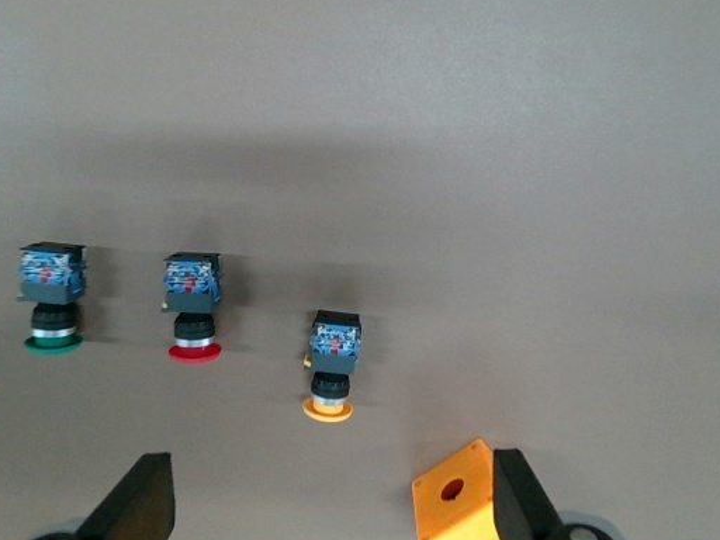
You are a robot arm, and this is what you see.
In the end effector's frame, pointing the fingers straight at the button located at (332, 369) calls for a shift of 0.5 in to the left and 1.8 in down.
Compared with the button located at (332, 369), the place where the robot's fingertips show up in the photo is lower.
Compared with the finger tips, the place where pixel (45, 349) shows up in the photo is higher.
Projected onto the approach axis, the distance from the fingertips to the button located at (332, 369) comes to 9.3 in.
